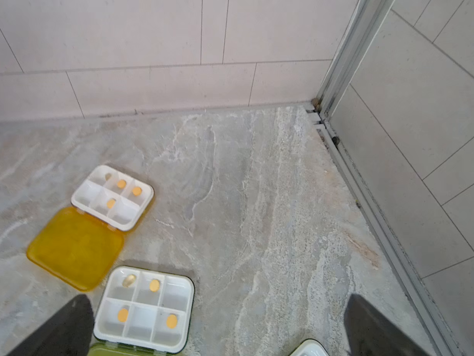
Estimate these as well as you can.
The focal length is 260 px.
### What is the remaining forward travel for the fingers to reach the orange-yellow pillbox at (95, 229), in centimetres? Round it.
19 centimetres

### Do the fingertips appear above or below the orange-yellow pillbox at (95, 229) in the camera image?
below

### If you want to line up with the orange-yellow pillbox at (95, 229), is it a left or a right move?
left

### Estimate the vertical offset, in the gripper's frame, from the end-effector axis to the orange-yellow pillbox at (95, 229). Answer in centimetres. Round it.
13 centimetres down

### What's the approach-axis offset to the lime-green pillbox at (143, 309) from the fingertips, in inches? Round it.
5 inches

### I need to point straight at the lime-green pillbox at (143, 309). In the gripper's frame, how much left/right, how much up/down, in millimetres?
77 millimetres left and 174 millimetres down

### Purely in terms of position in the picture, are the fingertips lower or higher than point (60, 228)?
lower

